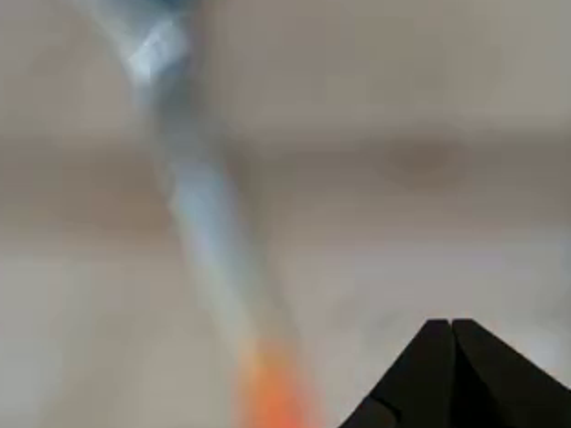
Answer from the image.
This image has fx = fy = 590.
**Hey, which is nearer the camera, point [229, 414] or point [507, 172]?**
Point [507, 172].

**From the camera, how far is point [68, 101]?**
About 13.3 centimeters.

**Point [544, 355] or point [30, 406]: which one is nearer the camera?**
Point [544, 355].

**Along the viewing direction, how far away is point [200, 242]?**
About 14.9 centimeters.

